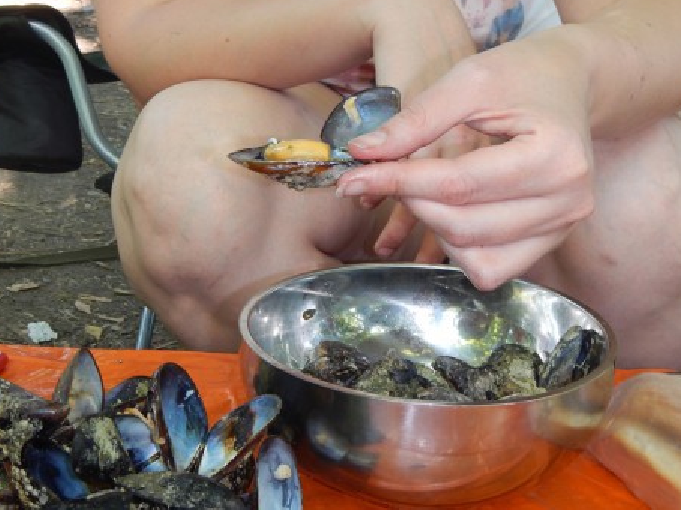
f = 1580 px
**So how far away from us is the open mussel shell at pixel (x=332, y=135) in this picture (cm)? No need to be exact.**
90 centimetres

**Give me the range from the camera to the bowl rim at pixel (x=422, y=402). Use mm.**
767 millimetres

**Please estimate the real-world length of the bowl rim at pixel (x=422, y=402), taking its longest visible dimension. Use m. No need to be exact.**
0.20 metres

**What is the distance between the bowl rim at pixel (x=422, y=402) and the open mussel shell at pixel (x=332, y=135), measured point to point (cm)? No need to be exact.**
20 centimetres

